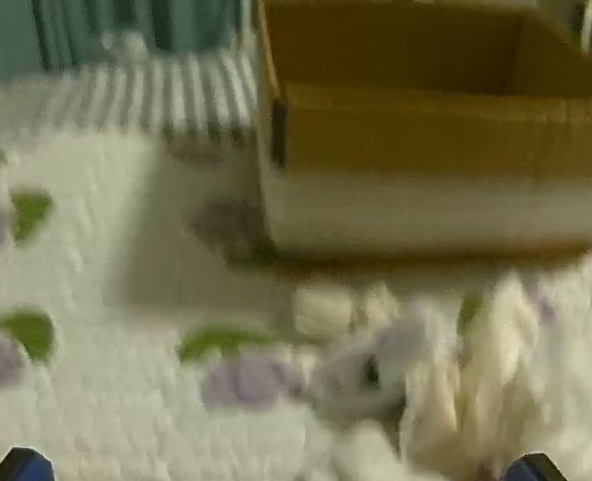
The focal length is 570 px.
Question: How far does the camera sit from the spot at x=210, y=343? Tell me briefly.
Answer: It's about 0.262 metres away.

Question: How far is the spot at x=136, y=102 located from the spot at x=185, y=70? Tell me briefly.
Answer: My estimate is 0.081 metres.

Question: Identify the one closer to the camera: the spot at x=111, y=31 or the spot at x=387, y=42. Tell me briefly.
Answer: The spot at x=387, y=42, by the look of it.

Question: How far does the spot at x=136, y=102 lie from the point of view of this shot? Tell me briefly.
Answer: 0.442 metres, roughly.

